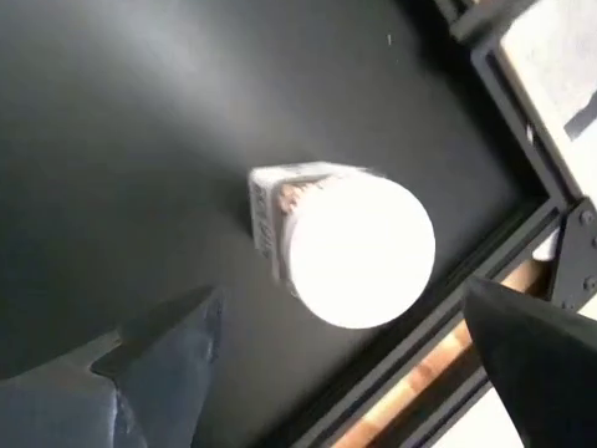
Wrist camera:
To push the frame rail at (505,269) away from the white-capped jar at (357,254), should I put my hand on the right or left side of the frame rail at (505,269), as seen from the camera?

left

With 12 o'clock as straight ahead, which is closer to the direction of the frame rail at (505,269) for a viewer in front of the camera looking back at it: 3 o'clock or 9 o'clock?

9 o'clock

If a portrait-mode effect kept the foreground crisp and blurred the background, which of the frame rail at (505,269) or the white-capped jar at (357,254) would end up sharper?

the white-capped jar

